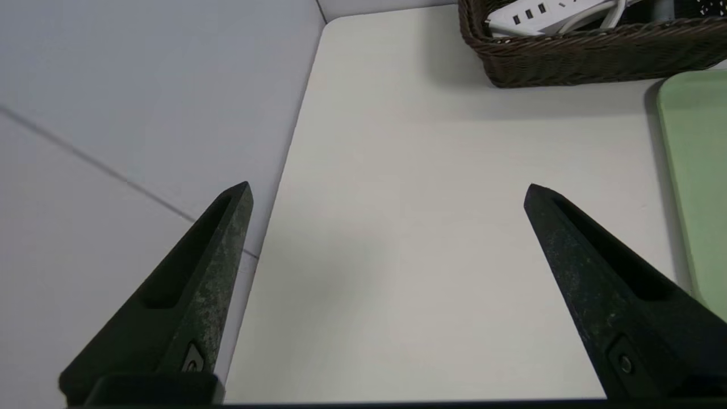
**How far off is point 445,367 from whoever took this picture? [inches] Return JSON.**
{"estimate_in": 13.1}

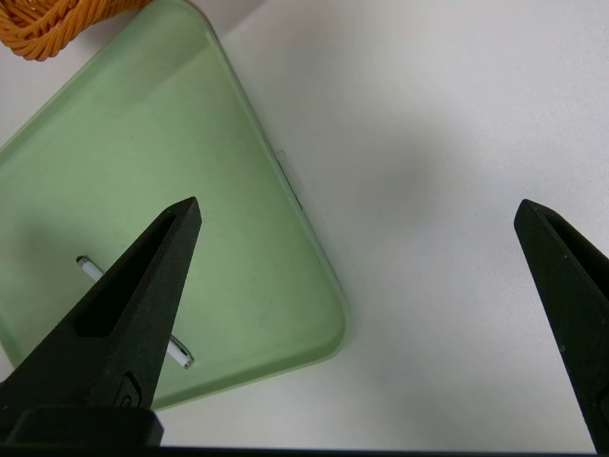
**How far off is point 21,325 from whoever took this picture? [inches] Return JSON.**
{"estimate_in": 17.1}

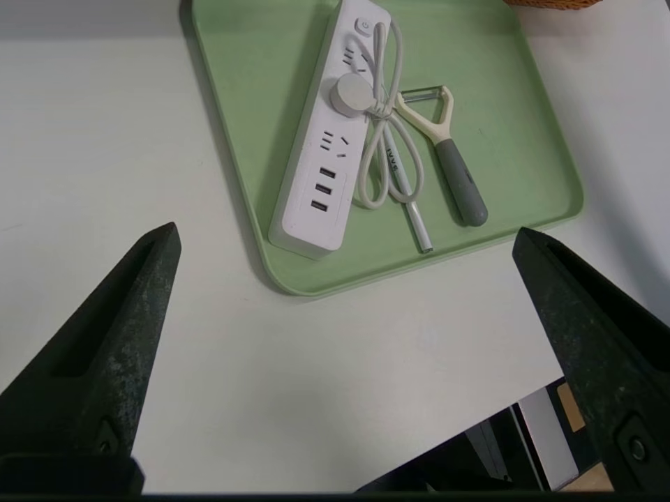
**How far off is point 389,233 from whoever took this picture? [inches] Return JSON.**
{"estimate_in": 15.1}

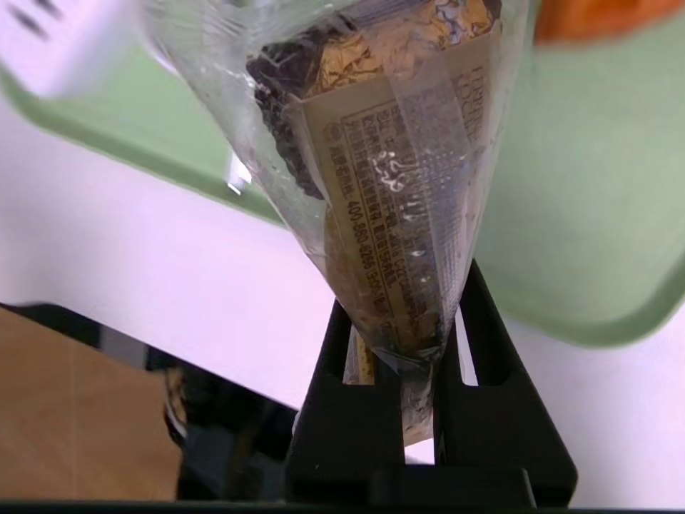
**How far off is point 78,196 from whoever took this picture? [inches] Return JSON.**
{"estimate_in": 11.7}

